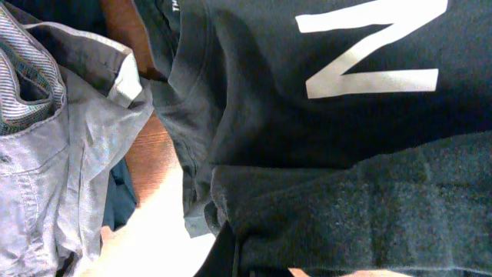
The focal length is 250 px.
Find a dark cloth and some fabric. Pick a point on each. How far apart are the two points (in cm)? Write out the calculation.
Dark cloth: at (120, 207), depth ≈ 26.2 cm
Fabric: at (308, 89), depth ≈ 18.1 cm
Gap in the image plane ≈ 20.8 cm
Depth gap = 26.2 - 18.1 = 8.1 cm
Distance = sqrt(gap in the image plane^2 + depth gap^2) = sqrt(20.8^2 + 8.1^2) = 22.3 cm
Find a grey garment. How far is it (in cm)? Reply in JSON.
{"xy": [60, 154], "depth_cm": 17.7}
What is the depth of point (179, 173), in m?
0.249
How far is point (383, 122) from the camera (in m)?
0.174
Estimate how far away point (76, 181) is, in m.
0.200
